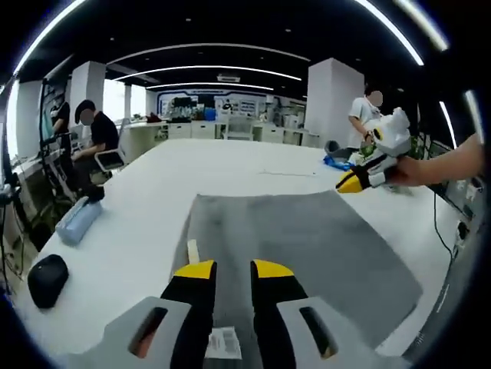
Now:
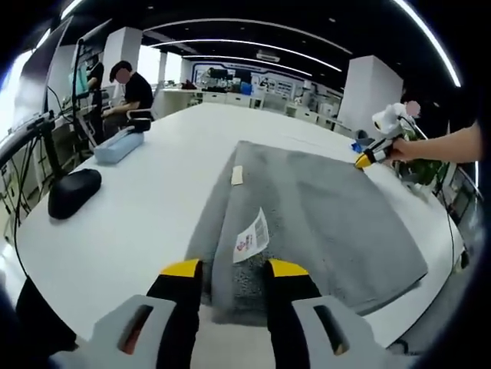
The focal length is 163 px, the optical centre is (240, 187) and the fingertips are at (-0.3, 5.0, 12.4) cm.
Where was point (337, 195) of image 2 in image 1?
[310, 239]
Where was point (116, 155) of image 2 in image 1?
[77, 234]
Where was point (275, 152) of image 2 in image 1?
[234, 205]
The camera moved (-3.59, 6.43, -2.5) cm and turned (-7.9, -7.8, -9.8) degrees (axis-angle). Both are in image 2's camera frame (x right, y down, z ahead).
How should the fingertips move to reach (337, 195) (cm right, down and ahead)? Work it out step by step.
Match in image 1: (310, 239)
Lens distortion: too large to triangulate
Estimated depth ≈ 22.3 cm
Right of the camera ≈ 15.3 cm
Down from the camera ≈ 1.3 cm
Offset = (right, down, depth) − fingertips = (15.3, 1.3, 22.3) − (-0.3, 5.0, 12.4) = (15.6, -3.7, 9.9) cm
Between the fingers? no
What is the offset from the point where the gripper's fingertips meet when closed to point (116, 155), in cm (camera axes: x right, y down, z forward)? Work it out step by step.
Match in image 1: (77, 234)
Lens distortion: too large to triangulate
Estimated depth ≈ 22.4 cm
Right of the camera ≈ -21.9 cm
Down from the camera ≈ -5.6 cm
Offset = (right, down, depth) − fingertips = (-21.9, -5.6, 22.4) − (-0.3, 5.0, 12.4) = (-21.6, -10.6, 10.0) cm
Between the fingers? no
